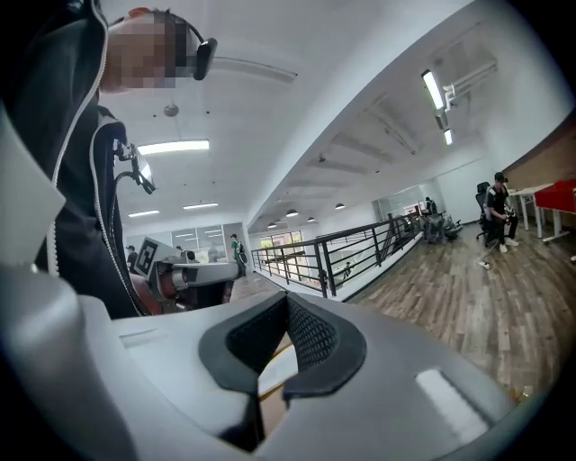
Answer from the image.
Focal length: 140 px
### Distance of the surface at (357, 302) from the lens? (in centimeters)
162.3

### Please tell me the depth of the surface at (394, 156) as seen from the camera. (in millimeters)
4265

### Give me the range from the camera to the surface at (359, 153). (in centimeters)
408.9

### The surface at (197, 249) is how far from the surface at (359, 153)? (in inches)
278.4

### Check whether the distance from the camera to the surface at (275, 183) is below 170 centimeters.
no

